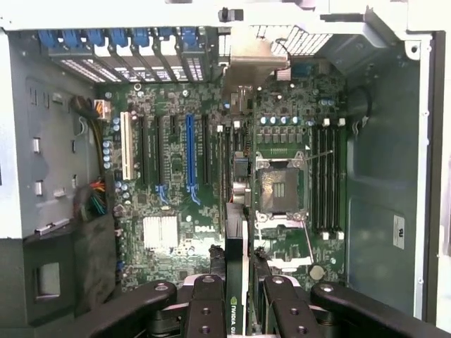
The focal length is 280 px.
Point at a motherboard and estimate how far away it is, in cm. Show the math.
Location: (176, 146)
Opposite edges: (115, 191), (344, 175)
Size in pixels = √((344 - 115)² + (191 - 175)²) = 230 px
Actual size ≈ 30.4 cm
Depth = focal length · actual size / size in pixels = 280 · 30.4 / 230 = 37.0 cm
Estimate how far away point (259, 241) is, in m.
0.372
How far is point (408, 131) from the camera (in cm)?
23.5
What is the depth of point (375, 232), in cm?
30.2
